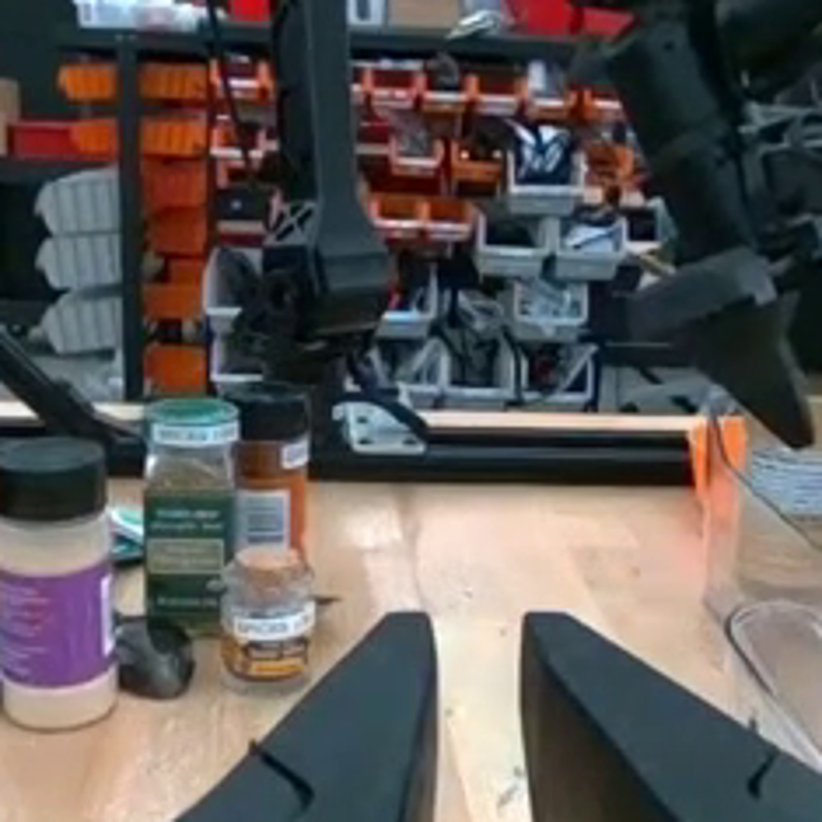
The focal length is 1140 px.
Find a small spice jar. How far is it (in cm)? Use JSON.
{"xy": [271, 578], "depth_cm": 47.3}
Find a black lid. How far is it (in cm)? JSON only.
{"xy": [47, 473], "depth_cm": 41.9}
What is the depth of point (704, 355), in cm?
51.6
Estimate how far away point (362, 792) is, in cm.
6.9
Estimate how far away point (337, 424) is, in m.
0.777
